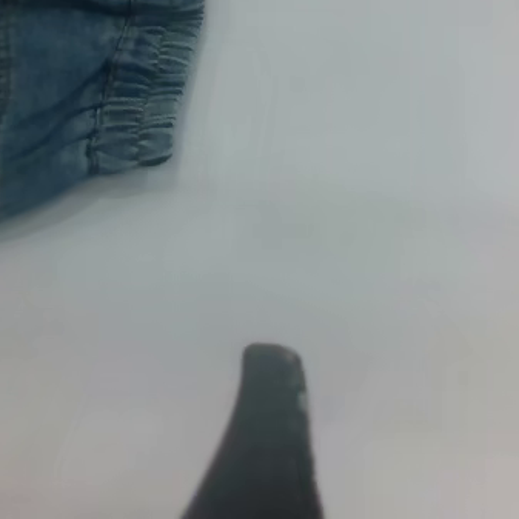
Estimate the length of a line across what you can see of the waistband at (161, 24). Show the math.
Physical size ≈ 3.9 cm
Endpoints: (128, 18), (198, 32)
Size in the image = √((198 - 128)² + (32 - 18)²) = 71 px
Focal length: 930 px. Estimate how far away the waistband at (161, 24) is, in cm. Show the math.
Distance from the camera = focal length × physical size / size in the image = 930 × 3.9 / 71 = 51.1 cm
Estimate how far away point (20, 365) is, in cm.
41.3
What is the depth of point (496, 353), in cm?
41.9
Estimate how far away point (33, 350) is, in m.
0.417
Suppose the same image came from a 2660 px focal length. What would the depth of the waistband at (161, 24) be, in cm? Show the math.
Distance from the camera = focal length × physical size / size in the image = 2660 × 3.9 / 71 = 146.1 cm
